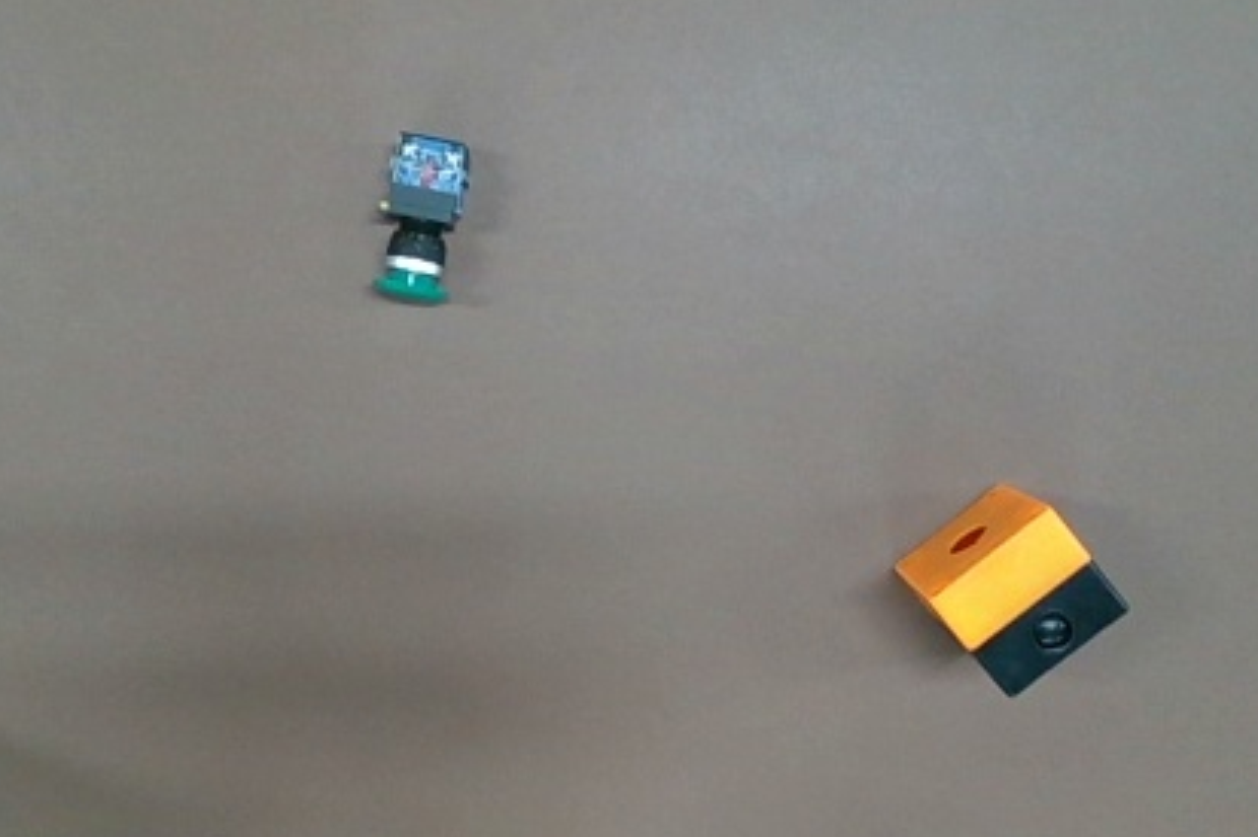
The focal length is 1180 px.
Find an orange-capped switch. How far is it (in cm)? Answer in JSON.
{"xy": [1009, 579], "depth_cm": 55.8}
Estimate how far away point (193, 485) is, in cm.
63.6
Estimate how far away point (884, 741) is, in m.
0.651
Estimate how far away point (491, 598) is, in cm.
64.3
